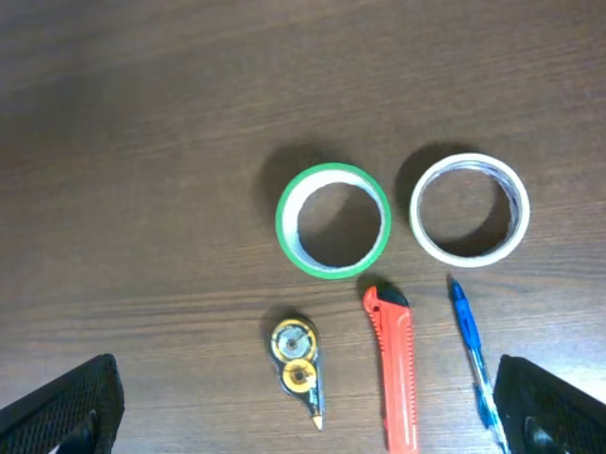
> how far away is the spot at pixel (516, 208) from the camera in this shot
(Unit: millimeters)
323 millimeters.
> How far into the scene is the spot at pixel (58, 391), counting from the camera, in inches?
2.9 inches.
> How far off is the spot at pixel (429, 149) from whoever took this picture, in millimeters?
354 millimeters.
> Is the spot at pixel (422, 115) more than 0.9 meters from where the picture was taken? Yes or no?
No.
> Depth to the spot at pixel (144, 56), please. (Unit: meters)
0.412 meters.
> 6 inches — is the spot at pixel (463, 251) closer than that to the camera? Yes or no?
No.
